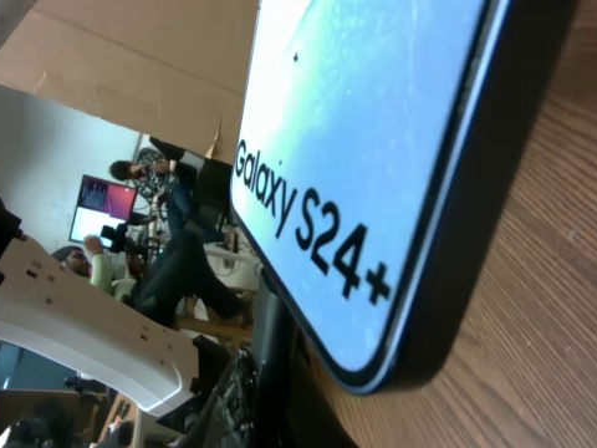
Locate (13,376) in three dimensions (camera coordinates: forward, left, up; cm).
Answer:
(339.5, 250.7, -133.9)

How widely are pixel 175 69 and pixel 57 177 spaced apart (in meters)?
3.416

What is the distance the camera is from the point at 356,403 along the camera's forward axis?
15.61 inches

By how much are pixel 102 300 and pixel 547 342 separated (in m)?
0.324

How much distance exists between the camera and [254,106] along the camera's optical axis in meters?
0.095

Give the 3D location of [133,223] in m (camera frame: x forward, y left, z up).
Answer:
(2.665, 1.112, 0.004)

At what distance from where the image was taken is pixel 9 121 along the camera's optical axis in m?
3.398

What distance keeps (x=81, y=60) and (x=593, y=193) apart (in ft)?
2.627

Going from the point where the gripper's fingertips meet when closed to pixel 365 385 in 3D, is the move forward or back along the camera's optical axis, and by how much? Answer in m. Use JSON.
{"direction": "back", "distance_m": 0.052}

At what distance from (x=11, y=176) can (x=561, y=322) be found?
4265 millimetres

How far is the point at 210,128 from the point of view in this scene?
0.838m

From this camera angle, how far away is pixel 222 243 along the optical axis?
11.181 ft

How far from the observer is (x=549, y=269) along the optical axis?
0.265 metres

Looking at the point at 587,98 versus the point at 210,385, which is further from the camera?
the point at 210,385

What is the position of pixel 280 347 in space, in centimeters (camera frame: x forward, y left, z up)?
(7.6, 0.3, -2.3)

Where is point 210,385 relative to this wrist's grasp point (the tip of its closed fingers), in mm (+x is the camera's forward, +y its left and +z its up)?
(277, 77, -115)

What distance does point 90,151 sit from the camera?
11.814 ft

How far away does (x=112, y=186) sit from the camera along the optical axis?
274.7cm

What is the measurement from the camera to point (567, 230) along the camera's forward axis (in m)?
0.262

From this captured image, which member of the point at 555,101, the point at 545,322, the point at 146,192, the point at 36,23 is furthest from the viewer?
the point at 146,192

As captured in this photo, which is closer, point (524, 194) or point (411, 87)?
point (411, 87)

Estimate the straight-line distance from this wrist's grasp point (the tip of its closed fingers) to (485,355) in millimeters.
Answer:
243

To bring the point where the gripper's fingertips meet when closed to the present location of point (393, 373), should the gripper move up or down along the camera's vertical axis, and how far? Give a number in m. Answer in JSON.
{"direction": "up", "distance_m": 0.020}

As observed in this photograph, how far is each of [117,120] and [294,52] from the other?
0.814 m

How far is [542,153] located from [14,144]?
13.798 feet

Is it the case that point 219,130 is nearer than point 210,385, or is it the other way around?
point 210,385

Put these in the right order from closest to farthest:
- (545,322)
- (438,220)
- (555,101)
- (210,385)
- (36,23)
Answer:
1. (438,220)
2. (545,322)
3. (555,101)
4. (210,385)
5. (36,23)
